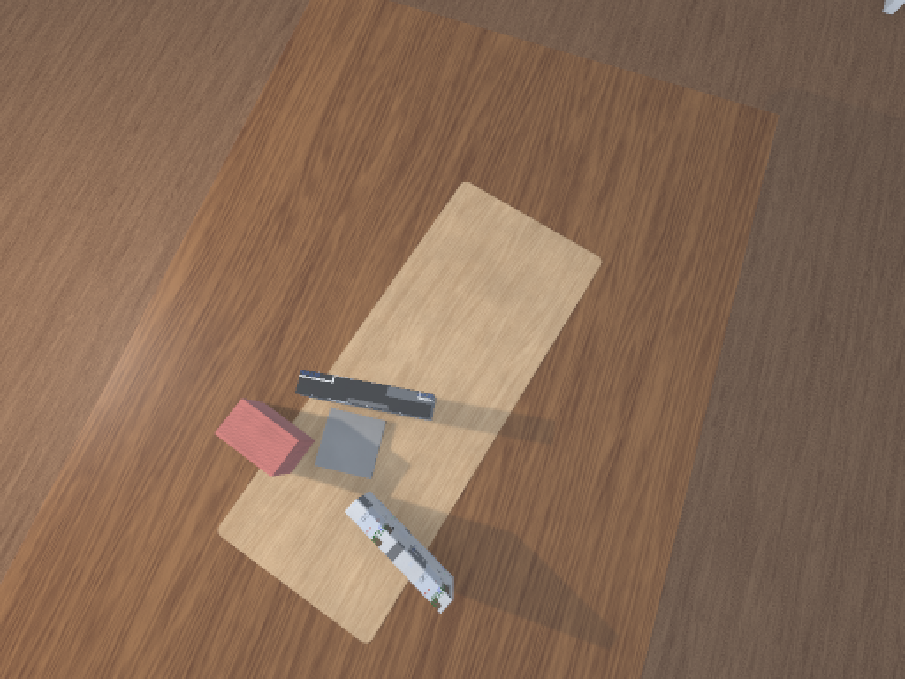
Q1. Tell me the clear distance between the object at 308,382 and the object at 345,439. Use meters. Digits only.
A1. 0.008

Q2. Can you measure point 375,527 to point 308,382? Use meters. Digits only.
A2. 0.186

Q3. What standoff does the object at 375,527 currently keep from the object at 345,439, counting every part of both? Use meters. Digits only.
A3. 0.015

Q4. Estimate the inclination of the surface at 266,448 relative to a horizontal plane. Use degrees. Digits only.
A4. 0

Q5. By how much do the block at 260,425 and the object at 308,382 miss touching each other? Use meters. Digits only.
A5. 0.042

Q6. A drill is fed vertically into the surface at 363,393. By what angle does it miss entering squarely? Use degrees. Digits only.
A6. 0

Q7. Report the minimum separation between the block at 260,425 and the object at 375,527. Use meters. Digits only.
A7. 0.096

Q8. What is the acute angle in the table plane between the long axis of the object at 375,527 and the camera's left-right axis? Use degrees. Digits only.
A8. 43

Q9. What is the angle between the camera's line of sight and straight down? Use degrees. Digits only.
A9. 13

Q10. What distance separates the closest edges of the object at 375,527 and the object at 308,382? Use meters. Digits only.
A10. 0.102

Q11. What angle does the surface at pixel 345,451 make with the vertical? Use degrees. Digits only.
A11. 90

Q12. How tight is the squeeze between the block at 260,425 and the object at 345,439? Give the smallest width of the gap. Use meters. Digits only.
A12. 0.010

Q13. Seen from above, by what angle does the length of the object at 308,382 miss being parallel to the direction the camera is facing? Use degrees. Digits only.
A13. 77

